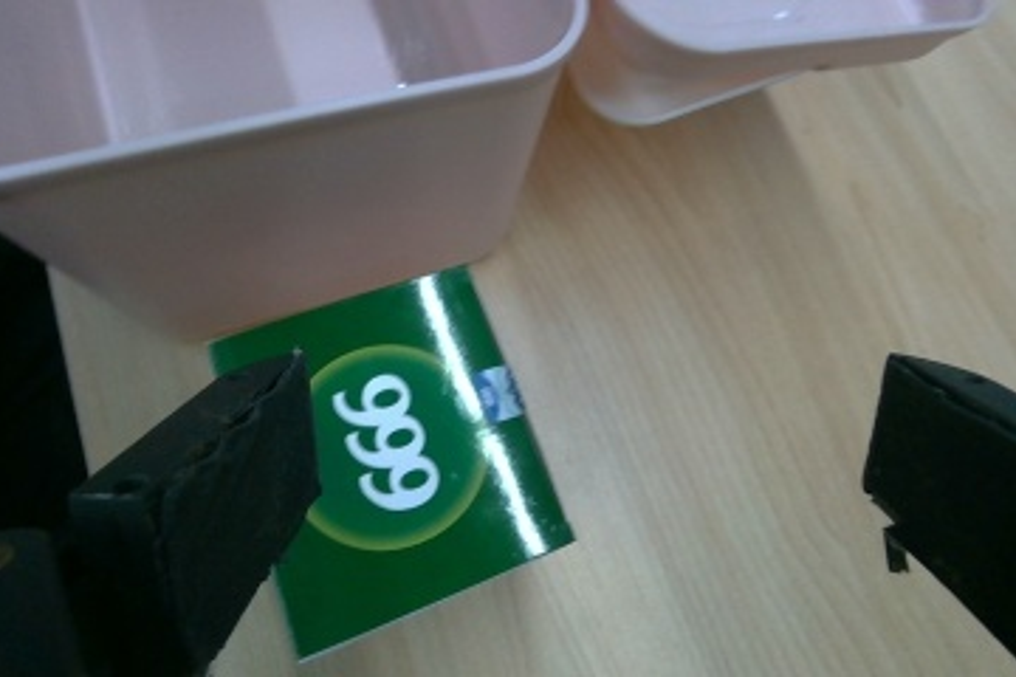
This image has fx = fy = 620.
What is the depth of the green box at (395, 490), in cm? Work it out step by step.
True span ~ 8.4 cm
Edge pixels: (326, 309), (437, 599)
Apparent span = sqrt((437 - 326)**2 + (599 - 309)**2) = 311 px
Distance = focal length * true span / apparent span = 620 * 8.4 / 311 = 16.7 cm
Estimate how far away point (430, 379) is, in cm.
17.2
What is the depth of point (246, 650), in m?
0.208
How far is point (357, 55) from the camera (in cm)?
28.3
